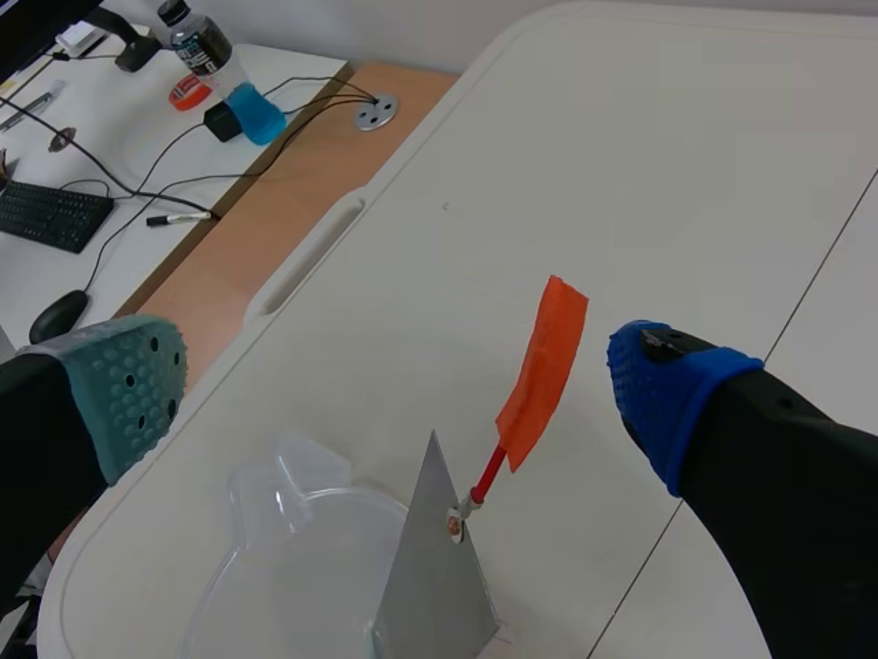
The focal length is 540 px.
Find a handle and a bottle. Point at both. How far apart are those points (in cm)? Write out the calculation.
Handle: at (303, 260), depth: about 37.8 cm
Bottle: at (199, 41), depth: about 72.2 cm
Offset in the image plane: about 41.4 cm
Depth offset = 72.2 - 37.8 = 34.4 cm
Total distance = sqrt(offset in the image plane^2 + depth offset^2) = sqrt(41.4^2 + 34.4^2) = 53.8 cm
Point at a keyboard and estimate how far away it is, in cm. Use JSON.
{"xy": [50, 216], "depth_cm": 97.9}
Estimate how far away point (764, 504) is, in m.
0.076
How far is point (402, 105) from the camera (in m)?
0.792
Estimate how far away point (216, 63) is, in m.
0.751
